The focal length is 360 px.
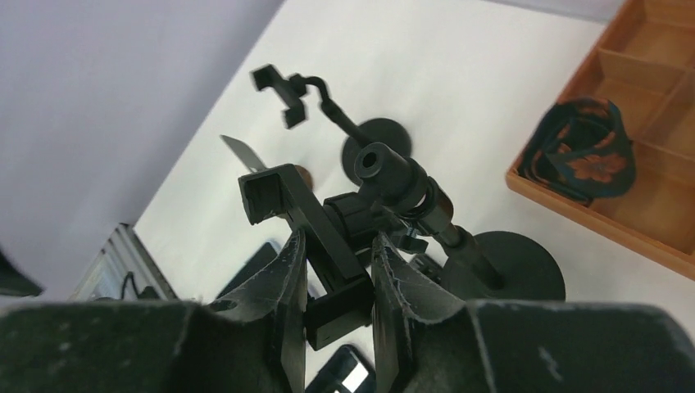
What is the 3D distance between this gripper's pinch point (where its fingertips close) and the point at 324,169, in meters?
0.435

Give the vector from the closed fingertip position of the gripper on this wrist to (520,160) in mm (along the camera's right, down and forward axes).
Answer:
(196, -58, 241)

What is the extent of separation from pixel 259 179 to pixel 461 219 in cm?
35.7

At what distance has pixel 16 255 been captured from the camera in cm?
70.6

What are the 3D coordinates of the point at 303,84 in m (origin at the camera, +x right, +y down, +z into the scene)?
(-0.044, -0.118, 0.371)

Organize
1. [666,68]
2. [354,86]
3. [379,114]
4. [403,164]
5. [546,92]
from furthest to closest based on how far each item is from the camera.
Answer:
1. [354,86]
2. [379,114]
3. [546,92]
4. [666,68]
5. [403,164]

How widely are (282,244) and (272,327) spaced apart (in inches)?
20.62

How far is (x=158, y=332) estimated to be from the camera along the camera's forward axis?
3.3 centimetres

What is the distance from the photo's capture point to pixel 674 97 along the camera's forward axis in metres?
0.350

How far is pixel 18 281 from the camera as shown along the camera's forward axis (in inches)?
11.32

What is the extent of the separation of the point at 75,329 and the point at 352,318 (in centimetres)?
9.4

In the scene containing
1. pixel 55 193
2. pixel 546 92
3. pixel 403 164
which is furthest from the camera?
pixel 55 193

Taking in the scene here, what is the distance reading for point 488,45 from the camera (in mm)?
507

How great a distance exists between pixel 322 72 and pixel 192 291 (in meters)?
0.464

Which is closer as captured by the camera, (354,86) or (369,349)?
(369,349)

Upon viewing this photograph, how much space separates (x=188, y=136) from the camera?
32.62 inches

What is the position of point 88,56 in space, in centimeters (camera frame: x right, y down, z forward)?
(-45.9, -25.2, 62.7)

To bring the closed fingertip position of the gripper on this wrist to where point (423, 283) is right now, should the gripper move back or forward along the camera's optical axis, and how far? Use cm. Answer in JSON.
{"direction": "back", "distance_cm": 5.9}

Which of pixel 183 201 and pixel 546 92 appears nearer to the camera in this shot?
pixel 546 92

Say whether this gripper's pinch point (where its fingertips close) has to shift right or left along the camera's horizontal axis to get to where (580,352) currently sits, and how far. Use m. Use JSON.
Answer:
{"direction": "right", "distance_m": 0.023}

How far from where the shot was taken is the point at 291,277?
0.093 meters

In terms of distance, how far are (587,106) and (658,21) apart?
0.185 metres

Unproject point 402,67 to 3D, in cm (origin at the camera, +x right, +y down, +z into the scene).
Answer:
(9.0, -20.9, 56.8)

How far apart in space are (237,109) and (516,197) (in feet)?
1.832

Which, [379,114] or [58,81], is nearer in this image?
[379,114]

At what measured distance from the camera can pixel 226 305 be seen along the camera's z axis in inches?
2.90

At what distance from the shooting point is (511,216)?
1.395 ft
